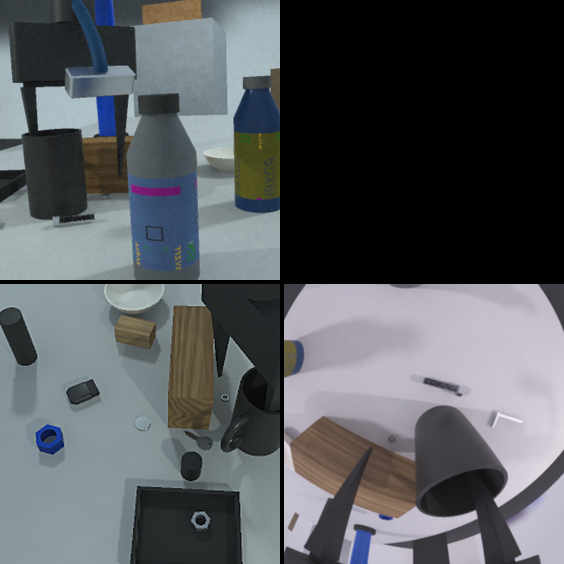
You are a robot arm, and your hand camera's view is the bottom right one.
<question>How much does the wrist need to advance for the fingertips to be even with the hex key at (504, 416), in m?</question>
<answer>0.026 m.</answer>
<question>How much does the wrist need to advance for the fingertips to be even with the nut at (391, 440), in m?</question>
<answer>0.024 m.</answer>
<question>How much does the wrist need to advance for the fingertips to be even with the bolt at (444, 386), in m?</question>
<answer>0.021 m.</answer>
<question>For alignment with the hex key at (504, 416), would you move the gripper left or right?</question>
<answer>Right.</answer>
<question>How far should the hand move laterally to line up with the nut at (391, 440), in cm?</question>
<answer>3.2 cm to the left.</answer>
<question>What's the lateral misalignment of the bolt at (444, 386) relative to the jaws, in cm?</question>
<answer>2.9 cm to the right.</answer>
